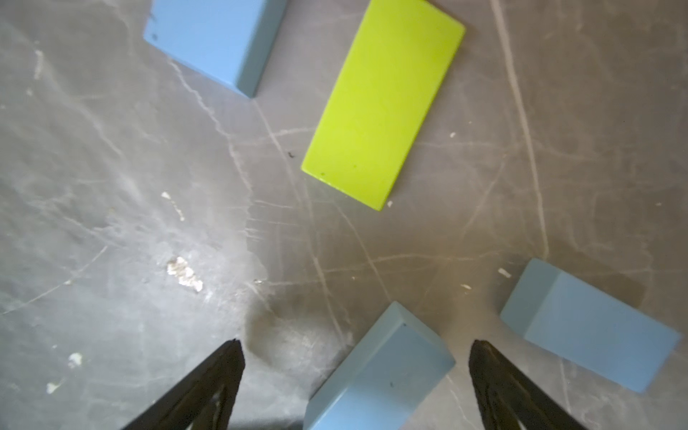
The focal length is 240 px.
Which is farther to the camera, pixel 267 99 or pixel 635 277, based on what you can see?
pixel 635 277

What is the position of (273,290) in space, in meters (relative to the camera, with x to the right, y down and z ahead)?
(-0.032, 0.029, 0.100)

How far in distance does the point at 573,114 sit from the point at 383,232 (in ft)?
0.288

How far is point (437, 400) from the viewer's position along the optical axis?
11.3 cm

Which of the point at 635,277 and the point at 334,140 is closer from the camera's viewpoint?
the point at 334,140

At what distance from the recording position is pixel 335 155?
8.1cm

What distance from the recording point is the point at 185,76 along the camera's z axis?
87 mm

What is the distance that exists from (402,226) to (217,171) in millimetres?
75

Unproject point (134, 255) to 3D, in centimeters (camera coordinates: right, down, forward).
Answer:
(-8.5, 1.4, 9.5)

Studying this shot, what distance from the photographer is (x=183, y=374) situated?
4.06 inches

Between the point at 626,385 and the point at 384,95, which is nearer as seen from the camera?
the point at 384,95

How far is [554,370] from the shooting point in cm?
11.5

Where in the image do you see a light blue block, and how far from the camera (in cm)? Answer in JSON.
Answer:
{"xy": [383, 369], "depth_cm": 9.2}

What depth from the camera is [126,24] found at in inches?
3.28

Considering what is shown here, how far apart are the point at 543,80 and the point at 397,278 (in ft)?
0.305

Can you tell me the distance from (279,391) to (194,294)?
5.4 centimetres

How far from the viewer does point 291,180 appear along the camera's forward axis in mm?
94

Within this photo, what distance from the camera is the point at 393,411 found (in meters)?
0.095
